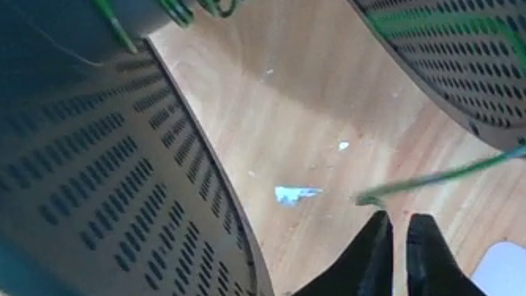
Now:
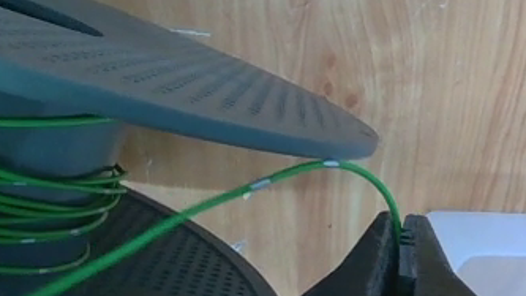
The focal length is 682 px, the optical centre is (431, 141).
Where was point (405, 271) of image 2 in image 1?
on the gripper
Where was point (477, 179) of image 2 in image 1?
out of view
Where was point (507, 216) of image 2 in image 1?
out of view
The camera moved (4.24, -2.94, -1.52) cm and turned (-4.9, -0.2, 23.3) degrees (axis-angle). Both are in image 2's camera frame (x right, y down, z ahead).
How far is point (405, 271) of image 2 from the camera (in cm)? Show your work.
In image 1: it moves with the camera, so can't triangulate
Depth ≈ 11.0 cm
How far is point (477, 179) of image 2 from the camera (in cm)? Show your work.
In image 1: out of view, so can't triangulate
Depth ≈ 31.1 cm
